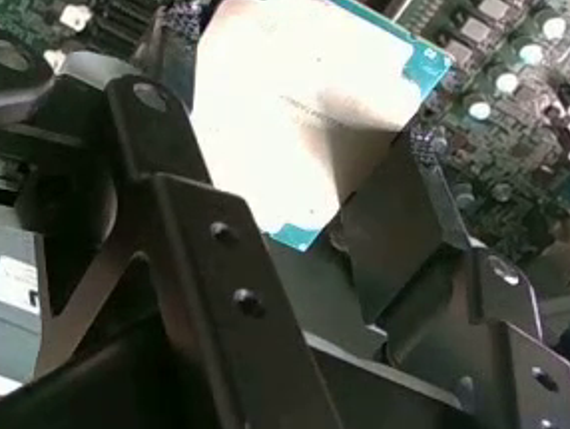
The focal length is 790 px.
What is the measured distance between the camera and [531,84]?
307 millimetres

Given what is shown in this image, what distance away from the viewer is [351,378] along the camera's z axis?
90 mm

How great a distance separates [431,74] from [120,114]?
0.221ft

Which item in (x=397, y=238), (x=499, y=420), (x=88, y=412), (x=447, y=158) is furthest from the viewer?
(x=447, y=158)

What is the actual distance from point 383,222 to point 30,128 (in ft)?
0.23

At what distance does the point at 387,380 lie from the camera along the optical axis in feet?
0.31

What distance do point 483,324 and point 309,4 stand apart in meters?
0.06

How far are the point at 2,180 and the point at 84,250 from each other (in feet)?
0.05

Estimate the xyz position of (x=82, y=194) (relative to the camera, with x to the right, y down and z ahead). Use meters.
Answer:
(-0.028, -0.003, 0.108)

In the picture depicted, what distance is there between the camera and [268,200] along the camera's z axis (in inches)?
6.33

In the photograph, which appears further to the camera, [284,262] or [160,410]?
[284,262]

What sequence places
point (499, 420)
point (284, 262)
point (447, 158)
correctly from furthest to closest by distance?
point (447, 158)
point (284, 262)
point (499, 420)

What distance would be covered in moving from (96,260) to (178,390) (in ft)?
0.10

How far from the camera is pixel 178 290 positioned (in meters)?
0.08

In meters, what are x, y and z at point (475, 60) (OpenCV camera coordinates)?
(0.071, -0.058, 0.300)

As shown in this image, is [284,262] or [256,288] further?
[284,262]

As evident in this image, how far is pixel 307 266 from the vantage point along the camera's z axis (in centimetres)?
31.3

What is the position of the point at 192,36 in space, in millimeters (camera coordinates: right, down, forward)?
(-16, -31, 133)

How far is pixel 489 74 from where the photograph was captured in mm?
302

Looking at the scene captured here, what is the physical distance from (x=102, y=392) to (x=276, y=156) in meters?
0.09

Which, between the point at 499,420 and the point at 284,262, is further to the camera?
the point at 284,262

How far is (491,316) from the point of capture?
0.365 ft

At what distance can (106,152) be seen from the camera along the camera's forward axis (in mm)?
104
